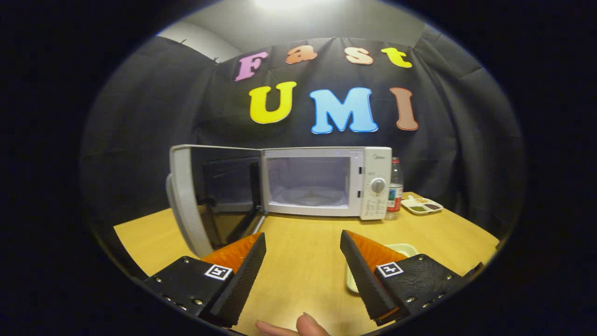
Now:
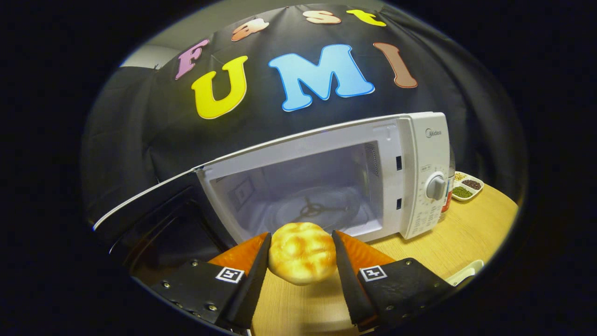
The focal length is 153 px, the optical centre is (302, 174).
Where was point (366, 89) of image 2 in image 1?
[371, 128]
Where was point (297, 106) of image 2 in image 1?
[321, 131]
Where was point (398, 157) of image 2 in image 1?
[360, 167]
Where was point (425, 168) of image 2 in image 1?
[371, 173]
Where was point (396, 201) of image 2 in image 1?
[357, 192]
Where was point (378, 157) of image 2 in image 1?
[349, 166]
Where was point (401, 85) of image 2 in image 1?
[401, 127]
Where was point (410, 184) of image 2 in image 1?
[363, 182]
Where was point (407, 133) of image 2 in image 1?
[364, 156]
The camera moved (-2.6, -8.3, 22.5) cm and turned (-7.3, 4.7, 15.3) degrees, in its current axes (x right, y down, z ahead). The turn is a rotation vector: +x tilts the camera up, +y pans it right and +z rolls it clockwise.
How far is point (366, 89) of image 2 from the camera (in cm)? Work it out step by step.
In image 1: (371, 128)
Lens distortion: too large to triangulate
Estimated depth ≈ 42.2 cm
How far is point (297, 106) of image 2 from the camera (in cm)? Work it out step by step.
In image 1: (321, 131)
Lens distortion: too large to triangulate
Estimated depth ≈ 46.8 cm
